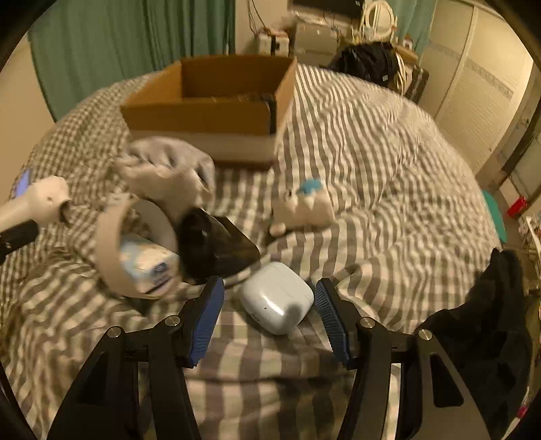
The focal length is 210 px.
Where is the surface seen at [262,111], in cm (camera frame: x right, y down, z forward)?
(-0.8, -11.7, 18.9)

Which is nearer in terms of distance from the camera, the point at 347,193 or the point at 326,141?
the point at 347,193

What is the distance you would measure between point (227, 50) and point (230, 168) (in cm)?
227.4

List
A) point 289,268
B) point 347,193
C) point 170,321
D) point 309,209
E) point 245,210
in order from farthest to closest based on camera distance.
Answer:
point 347,193, point 245,210, point 309,209, point 289,268, point 170,321

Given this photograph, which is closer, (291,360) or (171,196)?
(291,360)

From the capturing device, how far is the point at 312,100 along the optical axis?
37.9 cm

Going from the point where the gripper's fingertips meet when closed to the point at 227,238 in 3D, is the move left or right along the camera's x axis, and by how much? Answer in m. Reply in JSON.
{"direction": "left", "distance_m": 0.034}

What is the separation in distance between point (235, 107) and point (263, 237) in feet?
0.459

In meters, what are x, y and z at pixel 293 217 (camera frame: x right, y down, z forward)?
(0.022, -0.009, 0.197)

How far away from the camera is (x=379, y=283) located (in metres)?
0.136

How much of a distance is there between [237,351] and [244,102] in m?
0.207

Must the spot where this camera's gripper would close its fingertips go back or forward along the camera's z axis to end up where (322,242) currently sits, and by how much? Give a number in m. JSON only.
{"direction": "forward", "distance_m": 0.051}

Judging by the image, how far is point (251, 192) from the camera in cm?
25.8

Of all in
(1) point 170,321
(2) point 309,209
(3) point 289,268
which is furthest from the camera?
(2) point 309,209

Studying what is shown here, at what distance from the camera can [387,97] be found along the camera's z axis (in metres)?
0.451

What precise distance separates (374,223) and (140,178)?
248mm

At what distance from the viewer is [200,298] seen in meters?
0.088

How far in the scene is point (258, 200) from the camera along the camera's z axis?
0.254 metres

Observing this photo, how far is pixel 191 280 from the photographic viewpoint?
0.162 meters

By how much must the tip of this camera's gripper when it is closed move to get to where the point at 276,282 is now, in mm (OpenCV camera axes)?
(3, 1, 11)

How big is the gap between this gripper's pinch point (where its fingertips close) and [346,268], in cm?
6.2

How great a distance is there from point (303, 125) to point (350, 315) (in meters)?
0.319

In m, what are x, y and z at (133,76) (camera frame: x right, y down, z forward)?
(-1.194, -1.313, 1.162)

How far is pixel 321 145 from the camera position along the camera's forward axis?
0.959 feet

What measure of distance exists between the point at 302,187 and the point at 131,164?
0.506ft

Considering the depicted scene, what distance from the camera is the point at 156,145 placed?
0.429 ft

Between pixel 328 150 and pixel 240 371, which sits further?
pixel 328 150
